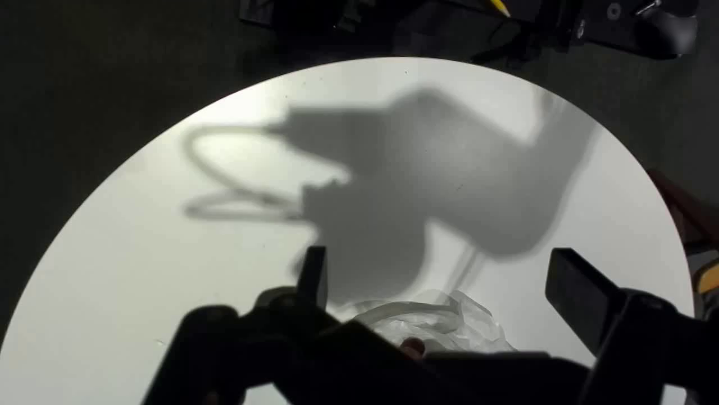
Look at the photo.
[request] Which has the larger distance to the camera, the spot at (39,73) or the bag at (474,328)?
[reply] the spot at (39,73)
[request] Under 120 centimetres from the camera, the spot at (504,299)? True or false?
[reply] true
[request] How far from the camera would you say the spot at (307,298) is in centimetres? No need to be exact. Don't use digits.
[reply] twelve centimetres
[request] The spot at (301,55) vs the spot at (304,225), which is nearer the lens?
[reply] the spot at (304,225)
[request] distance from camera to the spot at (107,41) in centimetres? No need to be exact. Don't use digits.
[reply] one hundred twenty centimetres
